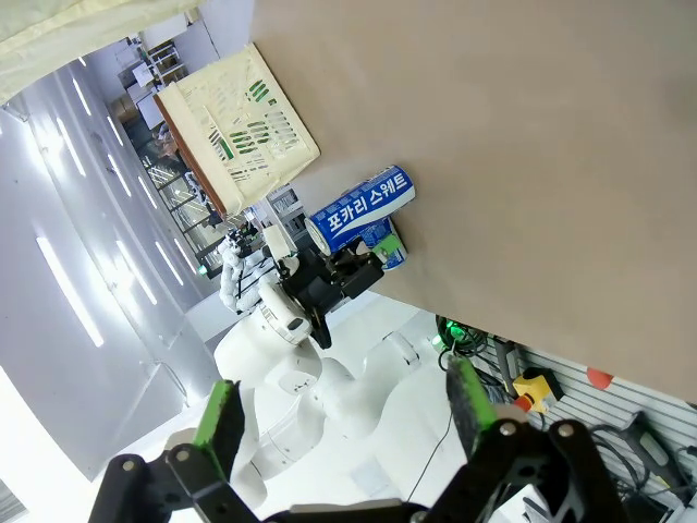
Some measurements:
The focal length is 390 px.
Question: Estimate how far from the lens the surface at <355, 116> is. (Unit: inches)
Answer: Roughly 19.5 in from the viewpoint.

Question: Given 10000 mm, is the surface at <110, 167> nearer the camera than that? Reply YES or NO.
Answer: YES

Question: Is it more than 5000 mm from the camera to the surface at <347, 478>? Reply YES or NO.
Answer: NO

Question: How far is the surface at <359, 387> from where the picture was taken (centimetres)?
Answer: I'd estimate 87.2 cm.

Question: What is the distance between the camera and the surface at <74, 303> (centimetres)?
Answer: Close to 305.8 cm.

